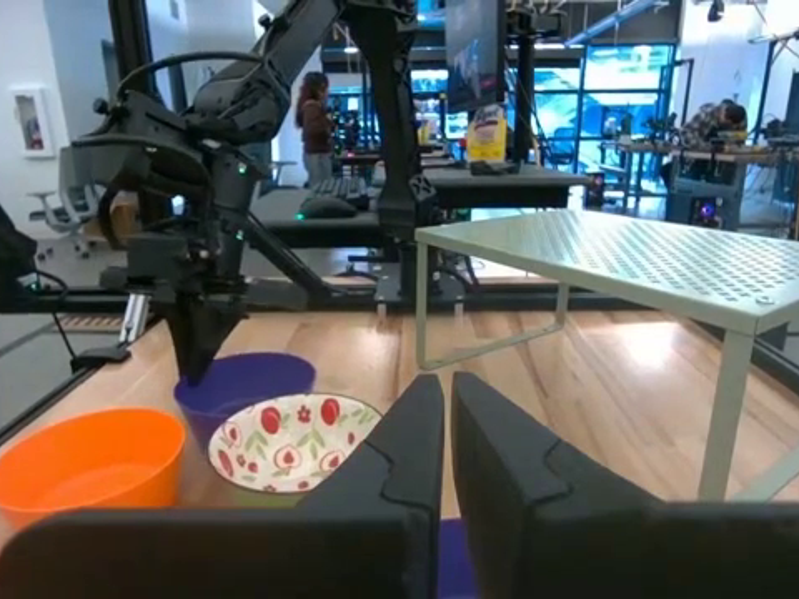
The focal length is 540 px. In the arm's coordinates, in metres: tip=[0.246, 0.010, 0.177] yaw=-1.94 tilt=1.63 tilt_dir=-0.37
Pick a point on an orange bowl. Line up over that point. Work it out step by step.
Orange bowl: at (99, 460)
Where the gripper would land: below the image
Gap right in the image ≈ -0.236 m
Gap up in the image ≈ 0.250 m
Image right, in the arm's axes = (cos(yaw), sin(yaw)) = (cos(-1.94), sin(-1.94)) = (-0.361, -0.933)
Image up, in the arm's axes = (-sin(yaw), cos(yaw)) = (0.933, -0.361)
Move = gap right · image right + gap up · image up = -0.236 · (-0.361, -0.933) + 0.250 · (0.933, -0.361) = (0.318, 0.130) m
Goal = tip + move = (0.246, 0.010) + (0.318, 0.130) = (0.564, 0.140) m
Distance to move = √(0.318² + 0.130²) = 0.344 m
Lined up before moving (within 0.02 m)? 0.344 ≥ 0.02, so no
